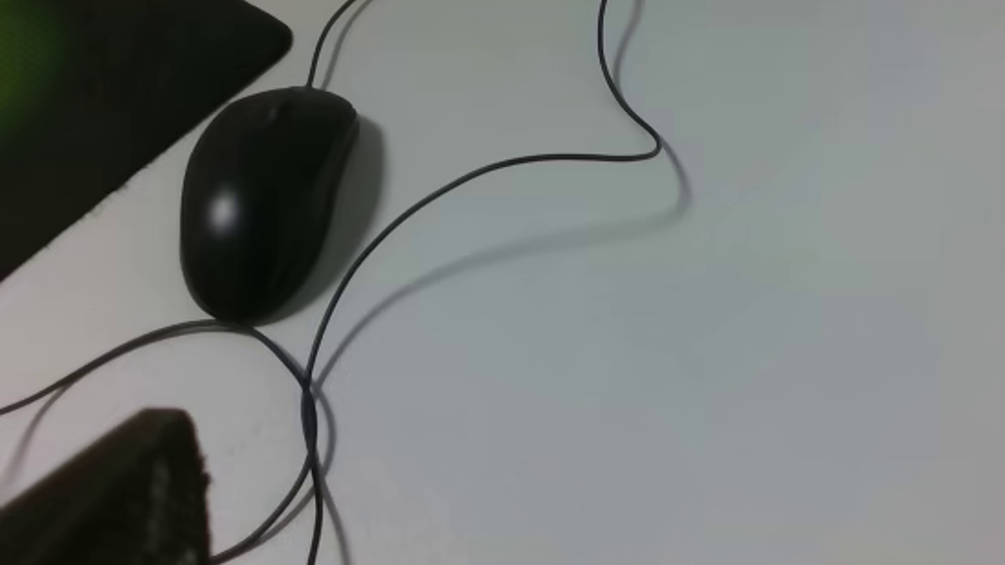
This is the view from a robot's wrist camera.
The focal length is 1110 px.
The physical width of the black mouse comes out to 5.8 centimeters.
